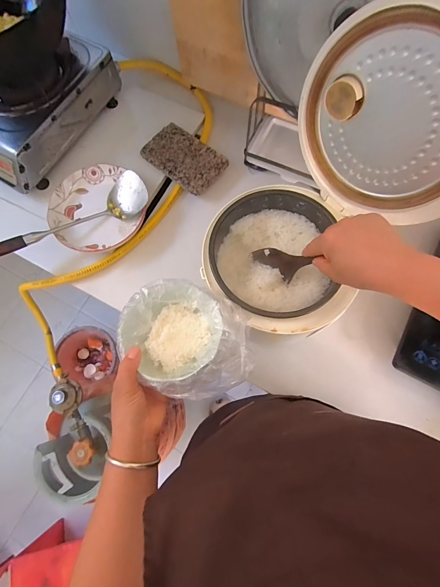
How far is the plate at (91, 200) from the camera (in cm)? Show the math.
Opposite edges: (47, 210), (145, 210)
Actual span ≈ 21.5 cm
Span in pixels = 145 − 47 = 98 px
Focal length ≈ 300 px
Depth = focal length × actual span / span in pixels = 300 × 21.5 / 98 = 65.8 cm
